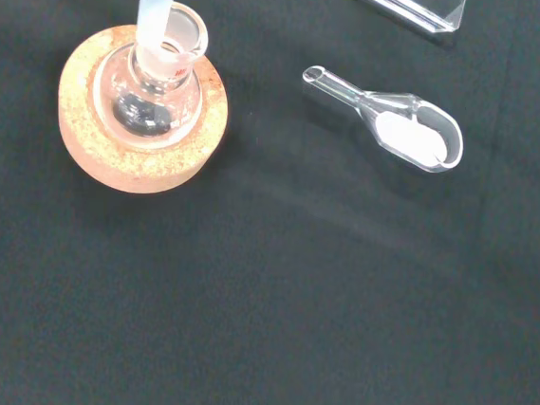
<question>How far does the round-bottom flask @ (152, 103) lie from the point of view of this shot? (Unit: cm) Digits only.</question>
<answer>26.3</answer>
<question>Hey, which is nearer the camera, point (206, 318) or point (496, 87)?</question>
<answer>point (206, 318)</answer>
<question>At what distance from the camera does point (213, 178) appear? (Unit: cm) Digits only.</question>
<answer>31.1</answer>
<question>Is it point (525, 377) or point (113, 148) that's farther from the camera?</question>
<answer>point (525, 377)</answer>
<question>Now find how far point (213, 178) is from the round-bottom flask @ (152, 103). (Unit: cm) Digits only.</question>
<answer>6.2</answer>
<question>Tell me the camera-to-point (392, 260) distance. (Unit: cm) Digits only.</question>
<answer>33.6</answer>
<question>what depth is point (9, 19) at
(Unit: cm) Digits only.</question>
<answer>29.4</answer>
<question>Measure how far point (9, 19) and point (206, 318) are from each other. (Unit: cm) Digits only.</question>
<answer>18.0</answer>
